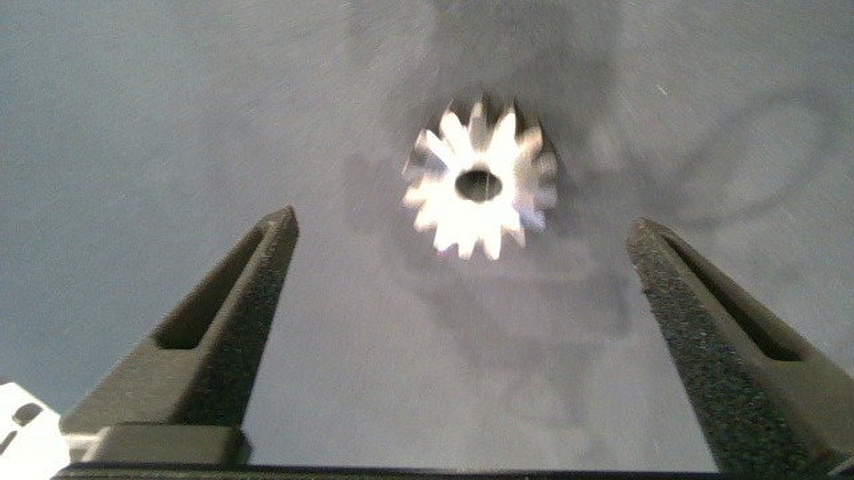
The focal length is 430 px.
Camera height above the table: 16.7 cm
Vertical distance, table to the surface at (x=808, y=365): 10.2 cm
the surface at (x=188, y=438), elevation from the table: 13.2 cm
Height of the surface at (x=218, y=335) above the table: 11.3 cm
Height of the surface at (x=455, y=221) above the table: 3.2 cm
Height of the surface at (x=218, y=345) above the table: 11.4 cm
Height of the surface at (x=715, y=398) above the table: 10.0 cm
